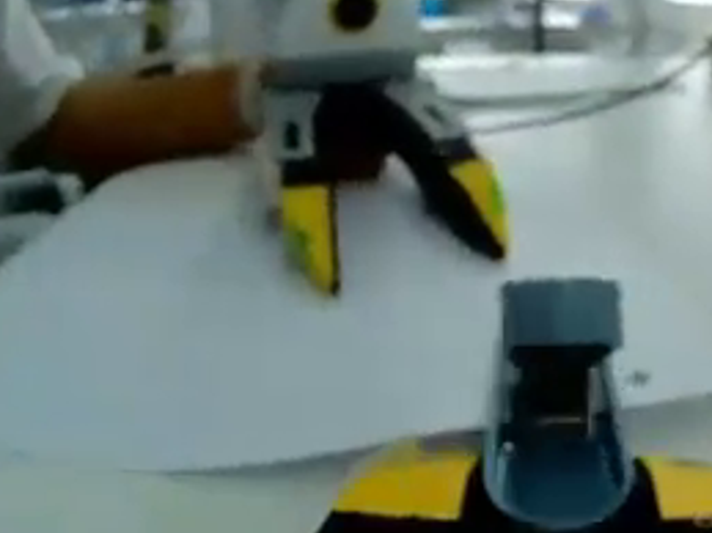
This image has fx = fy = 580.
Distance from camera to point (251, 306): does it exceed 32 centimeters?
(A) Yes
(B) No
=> B
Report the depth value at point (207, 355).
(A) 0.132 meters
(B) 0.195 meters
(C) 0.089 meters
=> B
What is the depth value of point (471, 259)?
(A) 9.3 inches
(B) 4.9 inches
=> A
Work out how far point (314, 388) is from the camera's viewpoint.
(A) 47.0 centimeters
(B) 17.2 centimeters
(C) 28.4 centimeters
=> B
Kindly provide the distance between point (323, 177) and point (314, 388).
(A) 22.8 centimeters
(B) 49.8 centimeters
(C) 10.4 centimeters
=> C
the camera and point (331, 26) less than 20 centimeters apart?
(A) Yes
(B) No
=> B
